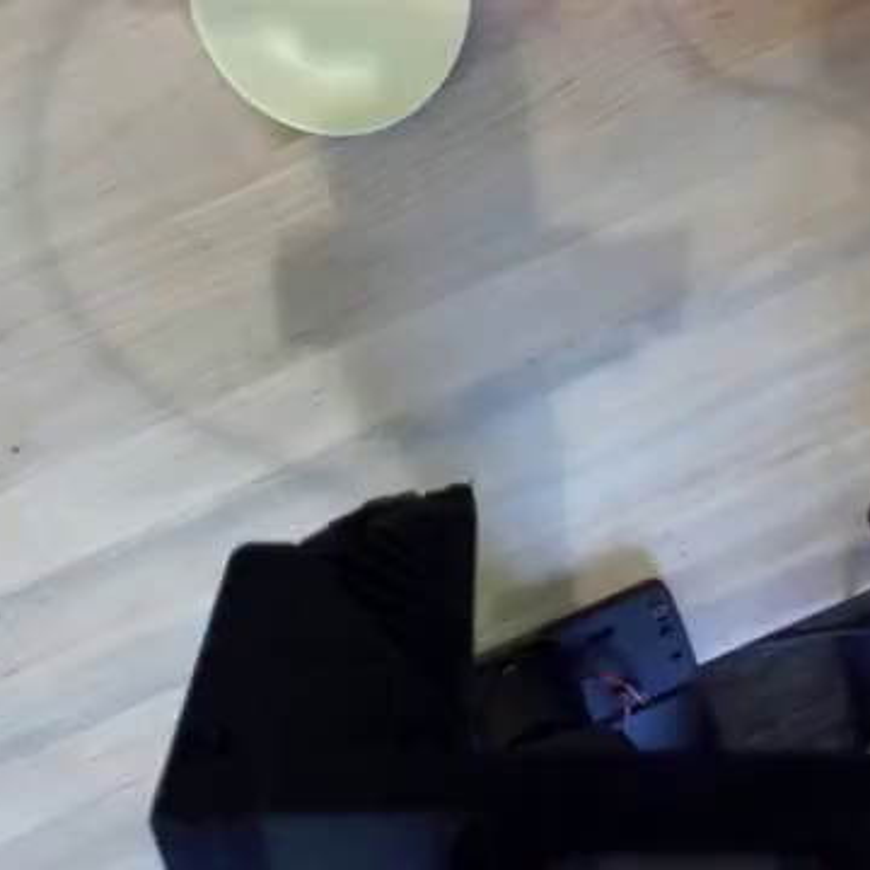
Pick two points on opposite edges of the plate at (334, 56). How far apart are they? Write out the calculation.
Actual size ~ 10.0 cm
Edges: (216, 68), (453, 68)
Size in the image = 453 - 216 = 237 px
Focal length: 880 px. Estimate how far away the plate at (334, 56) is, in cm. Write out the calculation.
Depth = focal length * actual size / size in the image = 880 * 10.0 / 237 = 37.1 cm
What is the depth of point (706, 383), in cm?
46.2
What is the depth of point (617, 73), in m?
0.399
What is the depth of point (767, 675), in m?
0.532
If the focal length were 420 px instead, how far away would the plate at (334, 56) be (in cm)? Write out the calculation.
Depth = focal length * actual size / size in the image = 420 * 10.0 / 237 = 17.7 cm
